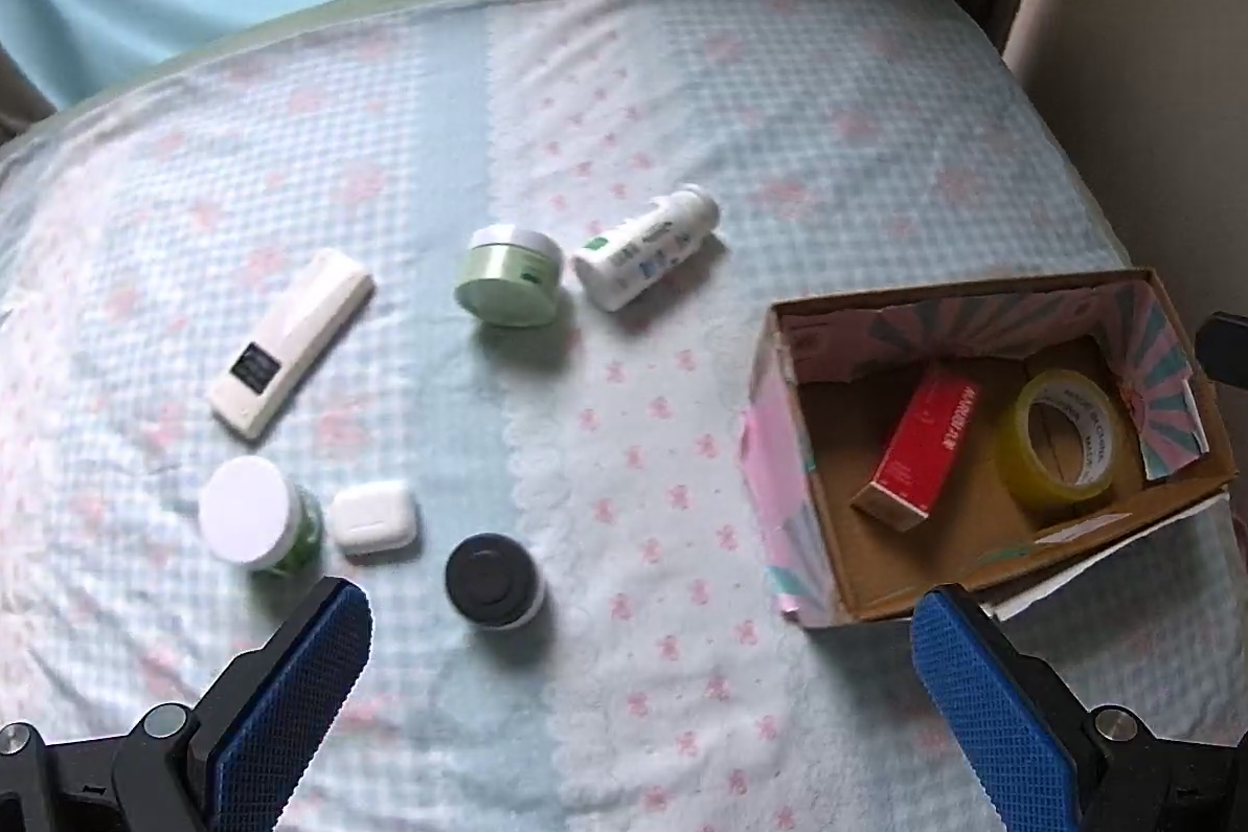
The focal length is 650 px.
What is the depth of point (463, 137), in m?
0.517
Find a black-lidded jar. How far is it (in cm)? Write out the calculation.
Pixel: (492, 581)
Opposite edges: (479, 535), (506, 631)
Apparent size = sqrt((506 - 479)**2 + (631 - 535)**2) = 100 px
True size ~ 5.6 cm
Depth = focal length * true size / apparent size = 650 * 5.6 / 100 = 36.4 cm
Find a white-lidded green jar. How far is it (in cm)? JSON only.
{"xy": [258, 515], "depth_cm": 33.6}
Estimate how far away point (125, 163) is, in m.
0.511
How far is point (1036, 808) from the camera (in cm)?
6.2
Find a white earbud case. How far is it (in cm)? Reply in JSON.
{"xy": [375, 519], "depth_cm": 37.5}
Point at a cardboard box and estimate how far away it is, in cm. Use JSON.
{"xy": [811, 485], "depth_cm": 30.7}
